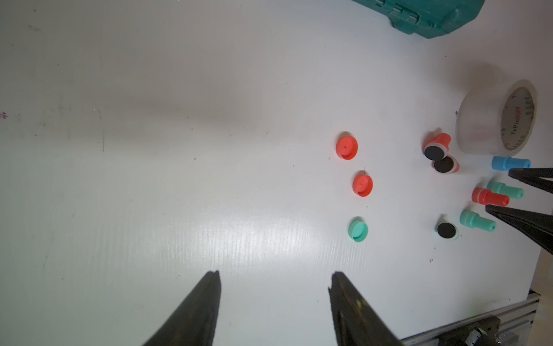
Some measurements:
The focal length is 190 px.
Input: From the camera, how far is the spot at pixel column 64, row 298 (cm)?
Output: 16.4 cm
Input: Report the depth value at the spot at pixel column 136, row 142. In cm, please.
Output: 16.4 cm
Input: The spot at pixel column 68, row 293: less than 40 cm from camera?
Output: Yes
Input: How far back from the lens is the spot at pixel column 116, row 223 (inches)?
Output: 6.6 in
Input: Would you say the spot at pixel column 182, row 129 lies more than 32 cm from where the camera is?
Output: No
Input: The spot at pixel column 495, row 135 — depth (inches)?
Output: 10.3 in
